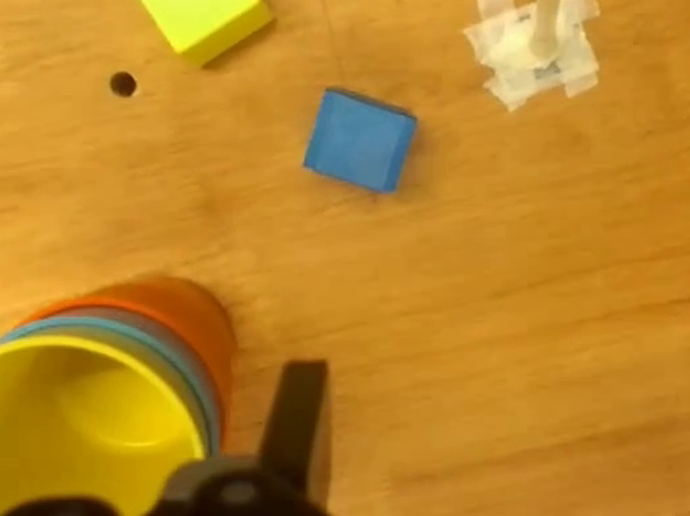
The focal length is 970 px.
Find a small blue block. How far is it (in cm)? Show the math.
Position in the image: (362, 134)
Edges: (316, 126), (405, 155)
Apparent size = √((405 − 316)² + (155 − 126)²) = 94 px
Physical size ≈ 3.3 cm
Distance = focal length × physical size / apparent size = 970 × 3.3 / 94 = 34.1 cm
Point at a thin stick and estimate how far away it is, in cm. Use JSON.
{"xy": [543, 35], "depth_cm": 35.1}
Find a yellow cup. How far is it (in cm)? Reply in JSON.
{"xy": [56, 421], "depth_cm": 34.3}
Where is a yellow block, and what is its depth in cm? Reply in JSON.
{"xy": [208, 11], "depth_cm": 33.0}
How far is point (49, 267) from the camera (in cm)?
37.8
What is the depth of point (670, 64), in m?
0.366
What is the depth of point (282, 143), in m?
0.370
